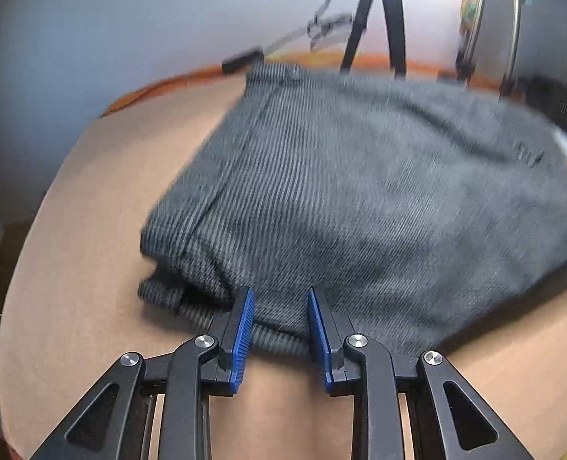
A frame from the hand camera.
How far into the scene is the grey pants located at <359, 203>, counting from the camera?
Approximately 13.3 centimetres
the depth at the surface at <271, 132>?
Approximately 18.2 centimetres
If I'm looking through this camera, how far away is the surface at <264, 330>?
Approximately 11.3 centimetres
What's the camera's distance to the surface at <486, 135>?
Approximately 16.4 centimetres
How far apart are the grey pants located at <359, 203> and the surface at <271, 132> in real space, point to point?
Approximately 9.3 centimetres
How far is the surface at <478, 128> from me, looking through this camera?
Approximately 16.7 centimetres
